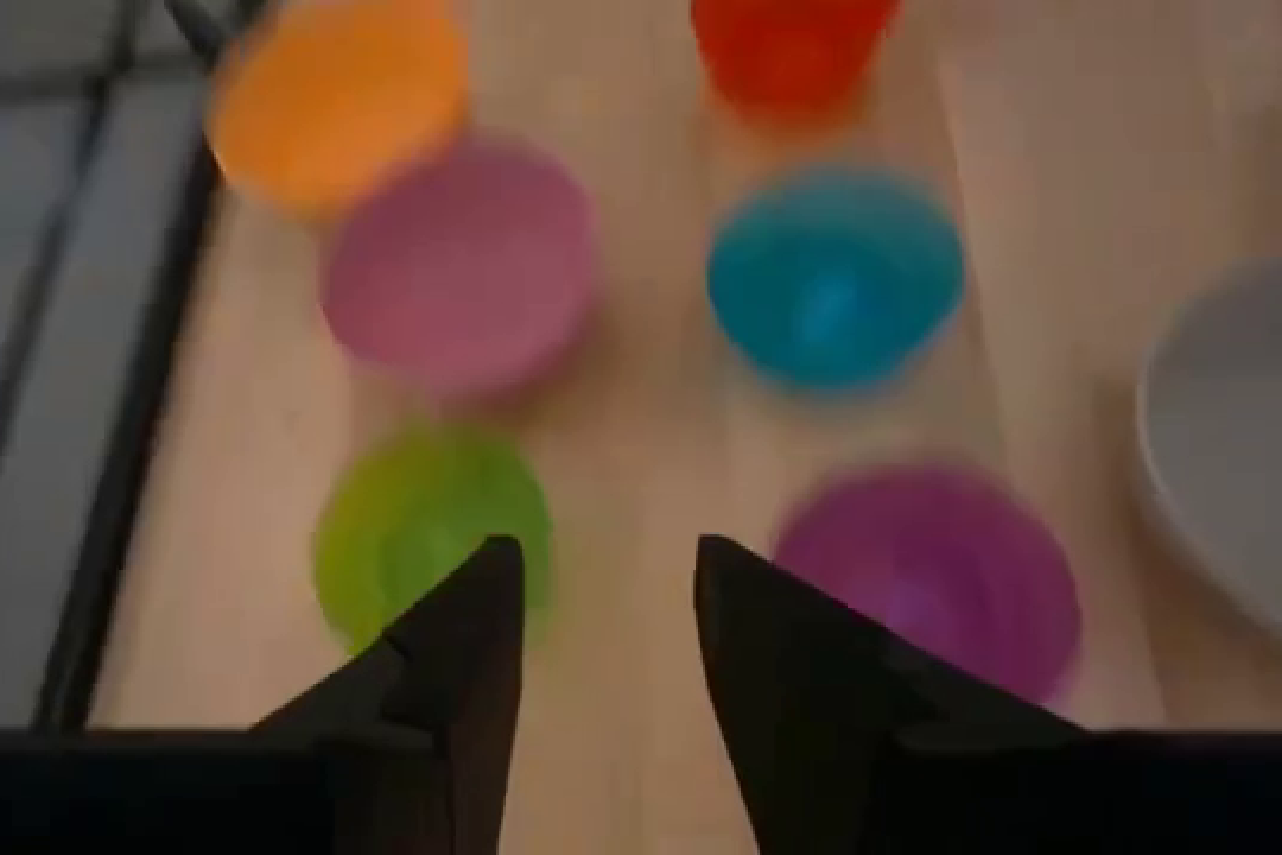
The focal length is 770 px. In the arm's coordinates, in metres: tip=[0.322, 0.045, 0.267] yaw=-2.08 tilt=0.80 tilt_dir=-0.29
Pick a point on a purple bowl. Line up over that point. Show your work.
Purple bowl: pixel (910, 542)
Spot straight below the gripper: (702, 714)
Error right in the picture ≈ 0.101 m
Error up in the picture ≈ 0.072 m
Picture right, in the arm's axes = (cos(yaw), sin(yaw)) = (cos(-2.08), sin(-2.08)) = (-0.487, -0.873)
Picture up, in the arm's axes = (-sin(yaw), cos(yaw)) = (0.873, -0.487)
Move = error right * picture right + error up * picture up = 0.101 * (-0.487, -0.873) + 0.072 * (0.873, -0.487) = (0.014, -0.123) m
Target = tip + move = (0.322, 0.045) + (0.014, -0.123) = (0.336, -0.078) m
Length of the move = sqrt(0.014^2 + (-0.123)^2) = 0.124 m
Lined up already (within 0.02 m)? 0.124 >= 0.02, so no
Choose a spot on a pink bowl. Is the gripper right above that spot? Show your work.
Pink bowl: pixel (461, 257)
Spot straight below the gripper: (702, 714)
Error right in the picture ≈ -0.108 m
Error up in the picture ≈ 0.233 m
Picture right, in the arm's axes = (cos(yaw), sin(yaw)) = (cos(-2.08), sin(-2.08)) = (-0.487, -0.873)
Picture up, in the arm's axes = (-sin(yaw), cos(yaw)) = (0.873, -0.487)
Move = error right * picture right + error up * picture up = -0.108 * (-0.487, -0.873) + 0.233 * (0.873, -0.487) = (0.256, -0.019) m
Target = tip + move = (0.322, 0.045) + (0.256, -0.019) = (0.578, 0.026) m
Length of the move = sqrt(0.256^2 + (-0.019)^2) = 0.257 m
Lined up (within 0.02 m)? 0.257 >= 0.02, so no
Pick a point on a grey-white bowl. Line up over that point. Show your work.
Grey-white bowl: pixel (1221, 381)
Spot straight below the gripper: (702, 714)
Error right in the picture ≈ 0.246 m
Error up in the picture ≈ 0.138 m
Picture right, in the arm's axes = (cos(yaw), sin(yaw)) = (cos(-2.08), sin(-2.08)) = (-0.487, -0.873)
Picture up, in the arm's axes = (-sin(yaw), cos(yaw)) = (0.873, -0.487)
Move = error right * picture right + error up * picture up = 0.246 * (-0.487, -0.873) + 0.138 * (0.873, -0.487) = (0.001, -0.282) m
Target = tip + move = (0.322, 0.045) + (0.001, -0.282) = (0.323, -0.237) m
Length of the move = sqrt(0.001^2 + (-0.282)^2) = 0.282 m
Lined up already (within 0.02 m)? 0.282 >= 0.02, so no
